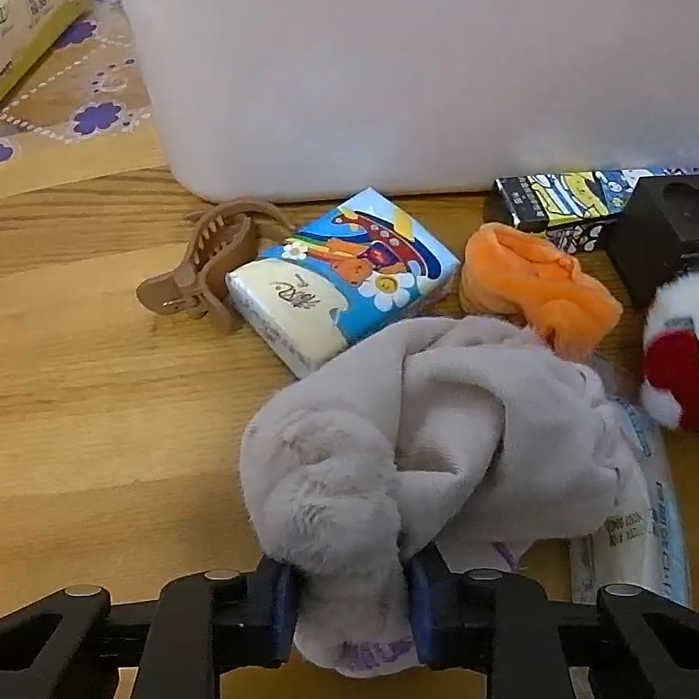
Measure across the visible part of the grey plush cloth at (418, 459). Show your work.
Physical size ~ 5.2 cm
Opposite edges: (354, 346), (465, 543)
Size in the image = sqrt((465 - 354)**2 + (543 - 346)**2) = 226 px
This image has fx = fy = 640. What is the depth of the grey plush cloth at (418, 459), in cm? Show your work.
Depth = focal length * physical size / size in the image = 640 * 5.2 / 226 = 14.7 cm
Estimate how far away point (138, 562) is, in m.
0.191
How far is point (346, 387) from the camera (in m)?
0.135
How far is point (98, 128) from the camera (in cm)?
28.5
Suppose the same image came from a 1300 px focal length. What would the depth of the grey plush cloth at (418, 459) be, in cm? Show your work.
Depth = focal length * physical size / size in the image = 1300 * 5.2 / 226 = 29.9 cm
